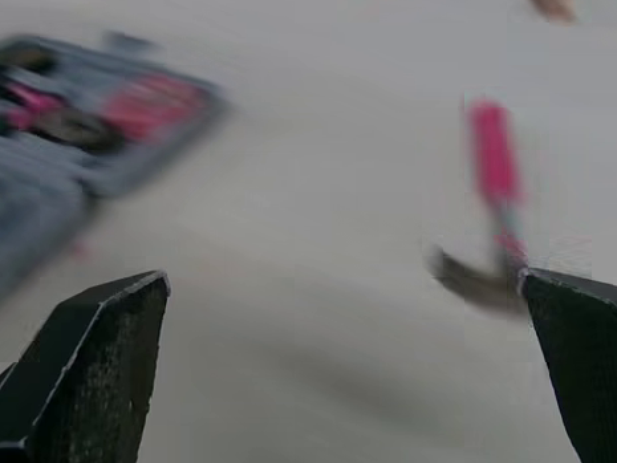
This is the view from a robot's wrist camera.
depth of the spot at (538, 12) 50.7 centimeters
Now find how far the spot at (538, 12) is from the spot at (208, 85). 34.4 centimeters
what is the distance from camera to the spot at (121, 52) minus the distance to the spot at (51, 368) 37.2 centimeters
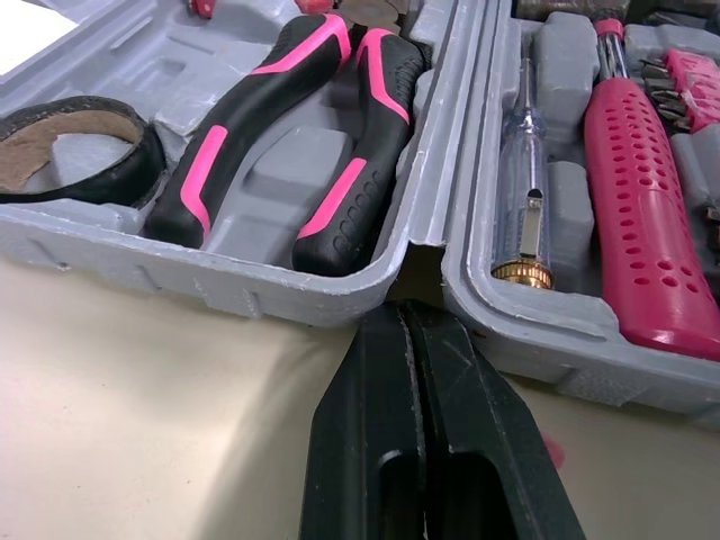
depth of the spot at (626, 116) 12.5 centimeters
Now find how far the spot at (702, 99) is from the spot at (630, 100). 2.5 centimeters
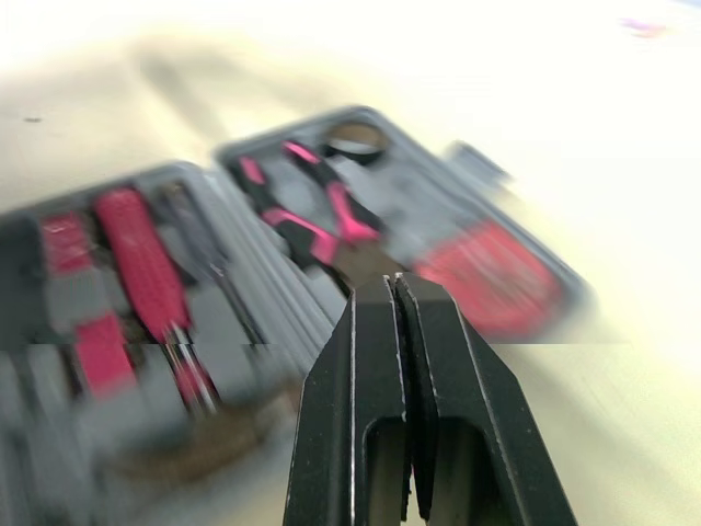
depth of the spot at (389, 209) 24.0 centimeters
Now find how far the spot at (389, 209) is from the spot at (181, 286). 11.5 centimeters
